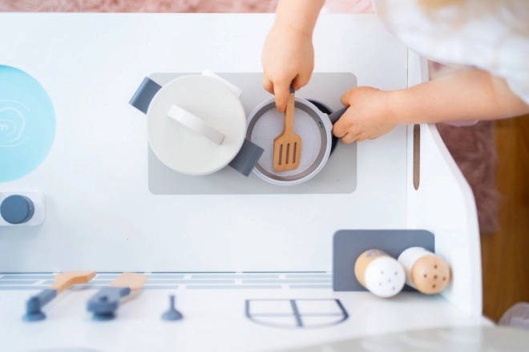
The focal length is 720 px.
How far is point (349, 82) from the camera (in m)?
0.943
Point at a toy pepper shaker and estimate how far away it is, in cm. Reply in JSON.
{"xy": [425, 270], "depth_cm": 77.1}
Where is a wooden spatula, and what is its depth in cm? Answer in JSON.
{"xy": [288, 140], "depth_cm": 90.8}
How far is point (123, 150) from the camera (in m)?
0.934
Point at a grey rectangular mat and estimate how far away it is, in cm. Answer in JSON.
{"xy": [254, 184], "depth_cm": 92.7}
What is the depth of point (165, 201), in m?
0.930
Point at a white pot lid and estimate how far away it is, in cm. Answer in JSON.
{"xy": [195, 124], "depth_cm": 81.9}
